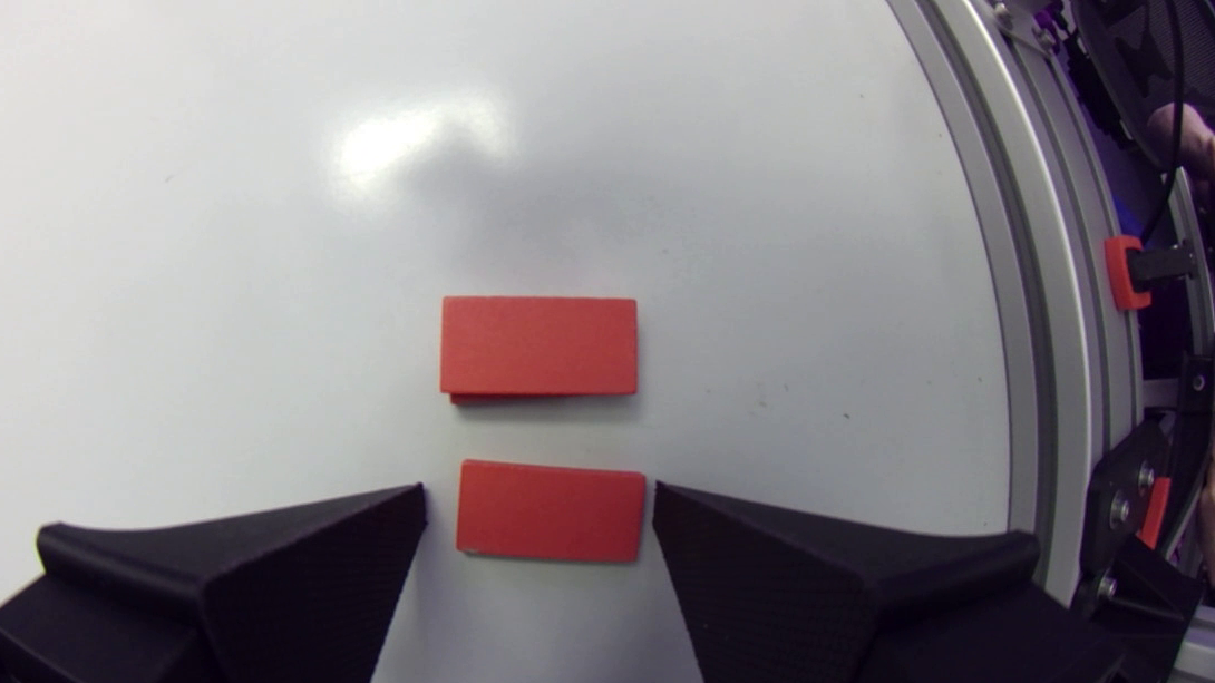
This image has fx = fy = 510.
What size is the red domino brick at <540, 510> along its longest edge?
42 millimeters.
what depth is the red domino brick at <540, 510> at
110 millimeters.
